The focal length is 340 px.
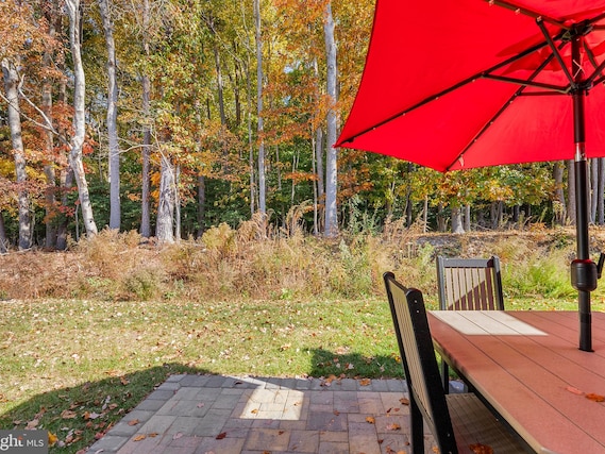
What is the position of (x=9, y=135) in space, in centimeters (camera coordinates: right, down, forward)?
(-1130, -352, 1364)

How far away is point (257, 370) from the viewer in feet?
9.85

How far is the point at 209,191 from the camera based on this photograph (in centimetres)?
1617

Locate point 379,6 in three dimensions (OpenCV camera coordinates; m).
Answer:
(0.29, -0.84, 1.29)

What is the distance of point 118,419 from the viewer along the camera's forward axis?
234 cm

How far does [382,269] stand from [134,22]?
10.1 m

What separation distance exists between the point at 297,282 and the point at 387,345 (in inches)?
87.5

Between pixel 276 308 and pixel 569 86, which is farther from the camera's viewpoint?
pixel 276 308

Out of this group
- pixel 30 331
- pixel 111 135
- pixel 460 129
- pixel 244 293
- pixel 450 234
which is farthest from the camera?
pixel 111 135

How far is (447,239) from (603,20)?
6568 mm

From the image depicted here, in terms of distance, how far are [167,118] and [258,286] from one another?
6628mm

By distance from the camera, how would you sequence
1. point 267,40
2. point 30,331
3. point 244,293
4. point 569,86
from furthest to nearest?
point 267,40, point 244,293, point 30,331, point 569,86

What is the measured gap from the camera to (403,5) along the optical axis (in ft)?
4.04

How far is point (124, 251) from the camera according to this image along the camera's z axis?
20.1ft

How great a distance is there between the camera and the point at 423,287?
5.23 m

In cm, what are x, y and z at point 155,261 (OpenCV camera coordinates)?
(-253, 59, 601)

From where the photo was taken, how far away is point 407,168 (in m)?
12.5

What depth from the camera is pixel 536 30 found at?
1369mm

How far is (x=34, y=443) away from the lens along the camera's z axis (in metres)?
2.09

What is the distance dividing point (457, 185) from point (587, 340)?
787 cm

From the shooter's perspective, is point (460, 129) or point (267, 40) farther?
point (267, 40)

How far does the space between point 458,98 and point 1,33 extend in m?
11.3

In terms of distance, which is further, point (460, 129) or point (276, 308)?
point (276, 308)
